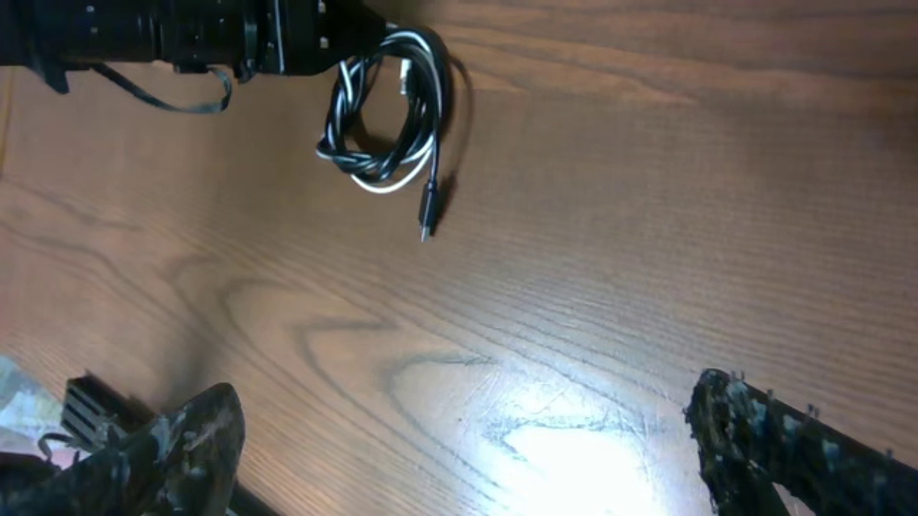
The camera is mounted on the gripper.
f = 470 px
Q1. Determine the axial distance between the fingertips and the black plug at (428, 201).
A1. Roughly 24.4 centimetres

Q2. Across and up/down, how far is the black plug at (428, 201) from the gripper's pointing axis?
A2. 2.1 centimetres to the left and 3.1 centimetres down

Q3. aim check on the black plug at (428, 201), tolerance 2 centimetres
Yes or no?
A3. No

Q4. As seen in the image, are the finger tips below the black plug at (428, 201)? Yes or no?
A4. Yes

